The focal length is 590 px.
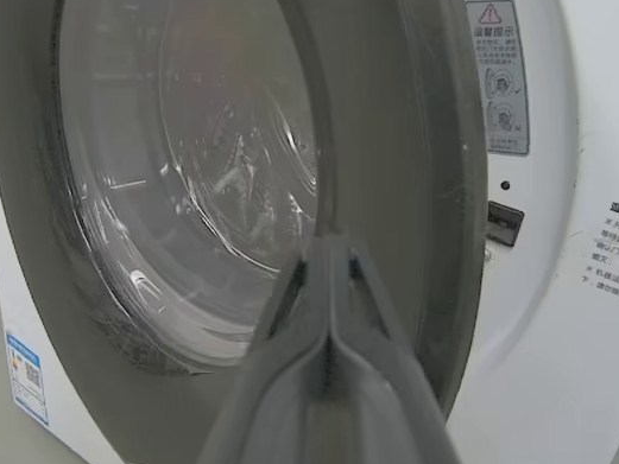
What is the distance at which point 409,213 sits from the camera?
7.70 inches

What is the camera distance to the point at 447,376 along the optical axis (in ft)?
0.68

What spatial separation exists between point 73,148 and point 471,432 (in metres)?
0.36

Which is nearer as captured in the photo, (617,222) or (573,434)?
(617,222)

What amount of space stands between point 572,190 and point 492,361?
11.6cm

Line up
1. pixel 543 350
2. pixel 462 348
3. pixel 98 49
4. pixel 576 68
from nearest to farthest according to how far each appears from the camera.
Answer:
pixel 462 348
pixel 576 68
pixel 543 350
pixel 98 49

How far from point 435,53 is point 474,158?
0.04m

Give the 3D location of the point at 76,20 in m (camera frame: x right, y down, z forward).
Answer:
(-0.173, -0.155, 0.408)

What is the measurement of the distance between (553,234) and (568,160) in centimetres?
4.2

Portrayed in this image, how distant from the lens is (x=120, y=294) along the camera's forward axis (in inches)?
18.77

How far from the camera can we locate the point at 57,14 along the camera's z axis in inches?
16.01

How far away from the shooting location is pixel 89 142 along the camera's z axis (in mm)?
461

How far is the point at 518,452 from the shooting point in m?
0.35

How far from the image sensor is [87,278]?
1.588 ft

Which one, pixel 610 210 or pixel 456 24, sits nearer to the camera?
pixel 456 24

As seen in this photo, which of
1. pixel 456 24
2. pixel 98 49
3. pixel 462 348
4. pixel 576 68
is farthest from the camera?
pixel 98 49

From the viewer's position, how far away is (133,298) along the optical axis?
475 mm

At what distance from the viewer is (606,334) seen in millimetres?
302

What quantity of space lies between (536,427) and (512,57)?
207 millimetres

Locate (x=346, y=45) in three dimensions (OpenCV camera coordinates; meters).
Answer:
(0.012, -0.063, 0.191)

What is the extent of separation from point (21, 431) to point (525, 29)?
28.03 inches

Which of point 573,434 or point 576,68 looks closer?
point 576,68

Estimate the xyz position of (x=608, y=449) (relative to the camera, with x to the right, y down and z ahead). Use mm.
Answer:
(158, 115, 325)
